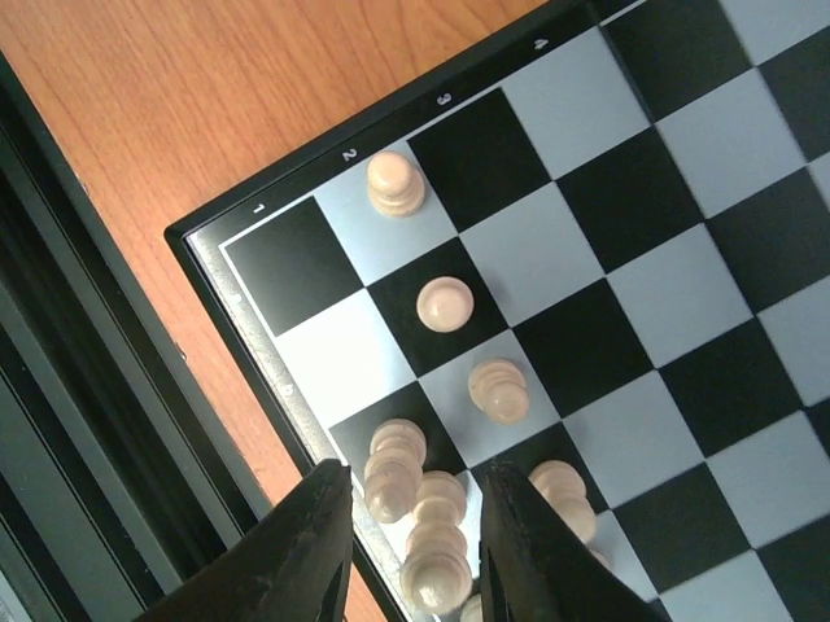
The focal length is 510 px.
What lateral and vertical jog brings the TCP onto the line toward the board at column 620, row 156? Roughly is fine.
57 millimeters to the right, 49 millimeters up

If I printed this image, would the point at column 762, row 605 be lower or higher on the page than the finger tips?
lower

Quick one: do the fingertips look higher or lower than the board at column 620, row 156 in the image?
lower

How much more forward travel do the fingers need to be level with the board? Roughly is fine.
81 millimeters

